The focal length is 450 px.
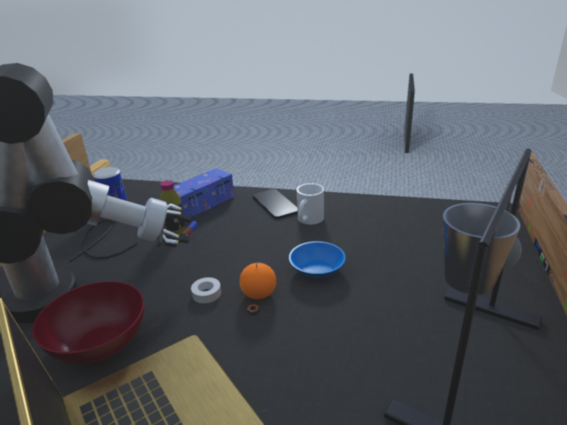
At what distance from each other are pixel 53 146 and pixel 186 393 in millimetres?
460

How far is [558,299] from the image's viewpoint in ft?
2.76

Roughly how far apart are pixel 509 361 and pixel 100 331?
69.6cm

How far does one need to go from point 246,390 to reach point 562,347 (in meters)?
0.52

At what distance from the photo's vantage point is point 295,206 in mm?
1189

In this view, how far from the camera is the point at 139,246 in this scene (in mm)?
1066

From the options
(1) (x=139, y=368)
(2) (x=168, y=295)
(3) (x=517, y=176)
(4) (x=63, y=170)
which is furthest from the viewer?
(2) (x=168, y=295)

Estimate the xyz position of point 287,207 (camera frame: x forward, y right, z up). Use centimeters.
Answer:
(118.7, 1.0, 1.4)

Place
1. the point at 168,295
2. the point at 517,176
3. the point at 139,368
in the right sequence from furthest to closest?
the point at 168,295 → the point at 139,368 → the point at 517,176

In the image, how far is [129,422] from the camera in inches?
25.11

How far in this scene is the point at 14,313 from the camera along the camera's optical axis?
2.732 feet

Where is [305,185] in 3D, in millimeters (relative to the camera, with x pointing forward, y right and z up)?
(1137, 54, 67)

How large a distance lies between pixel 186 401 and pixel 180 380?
4.2 centimetres

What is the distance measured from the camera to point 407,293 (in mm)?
876

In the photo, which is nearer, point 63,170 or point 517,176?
point 517,176

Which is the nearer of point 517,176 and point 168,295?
point 517,176

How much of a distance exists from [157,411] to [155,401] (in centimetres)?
1.9

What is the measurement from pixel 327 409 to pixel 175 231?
0.59 metres

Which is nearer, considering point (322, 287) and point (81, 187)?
point (81, 187)

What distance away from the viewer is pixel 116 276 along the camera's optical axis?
96.4 centimetres

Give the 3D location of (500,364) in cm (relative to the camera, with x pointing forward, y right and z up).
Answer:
(71.6, 34.4, -24.1)

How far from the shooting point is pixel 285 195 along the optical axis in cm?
126.7

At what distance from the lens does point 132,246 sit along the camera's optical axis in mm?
1063
